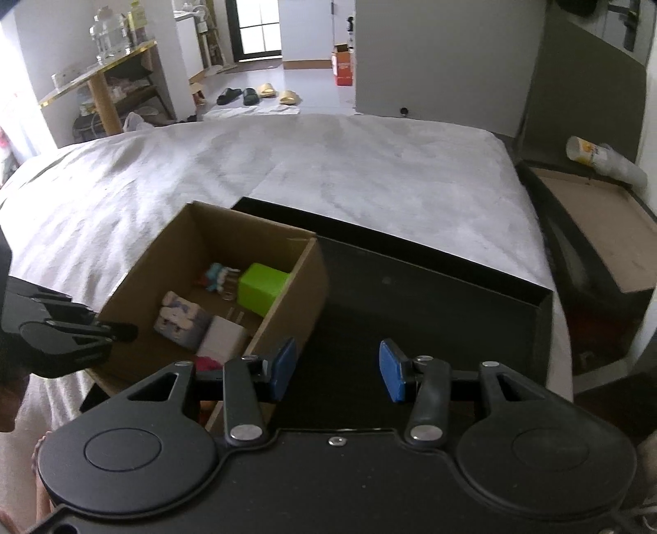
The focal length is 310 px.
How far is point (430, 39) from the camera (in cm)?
105.2
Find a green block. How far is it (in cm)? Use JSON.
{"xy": [261, 284], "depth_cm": 26.3}
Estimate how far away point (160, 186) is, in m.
0.482
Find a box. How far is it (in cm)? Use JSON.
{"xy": [204, 234], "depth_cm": 30.1}
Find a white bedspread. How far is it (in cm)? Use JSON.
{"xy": [81, 212], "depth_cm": 46.6}
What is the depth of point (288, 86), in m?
1.907
